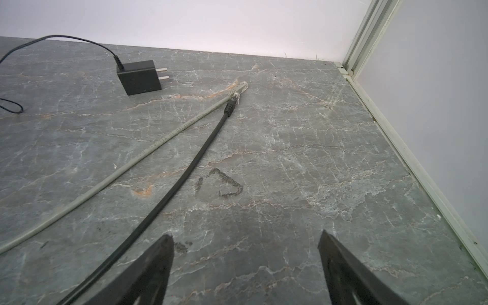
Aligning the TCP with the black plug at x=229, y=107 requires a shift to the left.
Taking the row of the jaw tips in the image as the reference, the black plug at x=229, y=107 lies above it.
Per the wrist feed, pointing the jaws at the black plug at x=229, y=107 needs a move up.
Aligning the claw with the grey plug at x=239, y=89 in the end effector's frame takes 9 millimetres left and 38 millimetres up.
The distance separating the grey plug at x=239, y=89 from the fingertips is 240 millimetres.
